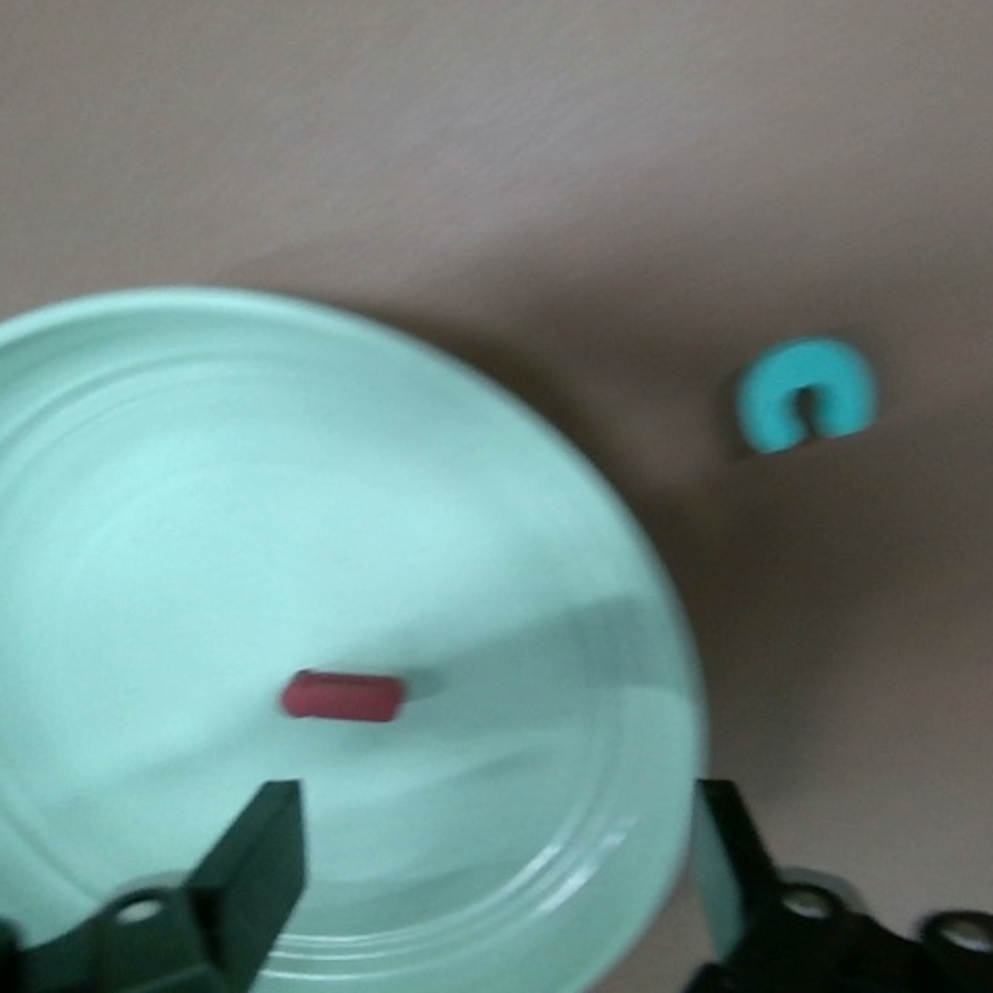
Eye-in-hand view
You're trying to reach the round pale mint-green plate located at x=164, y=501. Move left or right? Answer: Left.
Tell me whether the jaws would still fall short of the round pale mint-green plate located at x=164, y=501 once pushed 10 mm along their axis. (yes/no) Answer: Yes.
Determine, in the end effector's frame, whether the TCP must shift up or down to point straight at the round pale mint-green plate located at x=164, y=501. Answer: Up.
